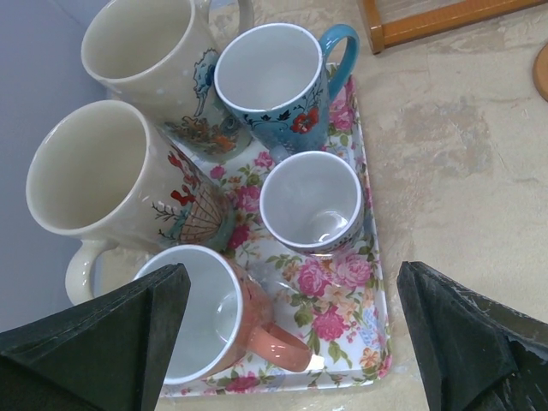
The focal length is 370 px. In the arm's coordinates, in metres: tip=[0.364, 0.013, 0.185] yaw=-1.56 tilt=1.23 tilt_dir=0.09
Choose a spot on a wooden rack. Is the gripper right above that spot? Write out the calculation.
Wooden rack: pixel (425, 25)
Where the gripper would land: (350, 316)
Offset right in the image ≈ 0.087 m
Offset up in the image ≈ 0.261 m
Image right, in the arm's axes = (cos(yaw), sin(yaw)) = (cos(-1.56), sin(-1.56)) = (0.011, -1.000)
Image up, in the arm's axes = (-sin(yaw), cos(yaw)) = (1.000, 0.011)
Move = offset right * image right + offset up * image up = 0.087 * (0.011, -1.000) + 0.261 * (1.000, 0.011) = (0.262, -0.084) m
Target = tip + move = (0.364, 0.013) + (0.262, -0.084) = (0.626, -0.071) m
Distance to move = sqrt(0.262^2 + (-0.084)^2) = 0.275 m
Lined up (within 0.02 m)? 0.275 >= 0.02, so no
